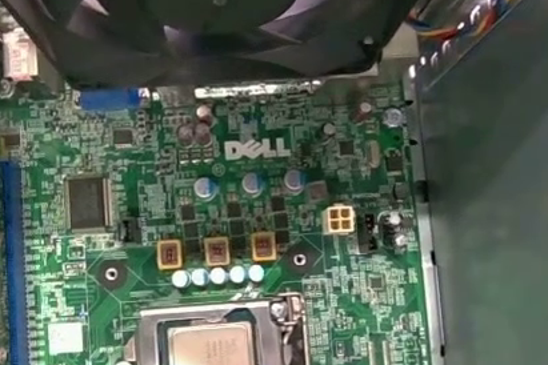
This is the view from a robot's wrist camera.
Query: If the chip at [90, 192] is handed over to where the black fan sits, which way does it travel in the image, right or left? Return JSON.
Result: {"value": "right"}
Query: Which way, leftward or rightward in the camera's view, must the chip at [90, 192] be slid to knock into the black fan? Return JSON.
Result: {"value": "rightward"}
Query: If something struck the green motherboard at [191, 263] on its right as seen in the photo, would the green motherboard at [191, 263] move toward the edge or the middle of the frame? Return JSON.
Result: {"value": "the edge"}
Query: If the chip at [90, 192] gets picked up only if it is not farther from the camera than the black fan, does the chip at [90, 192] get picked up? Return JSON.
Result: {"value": "no"}
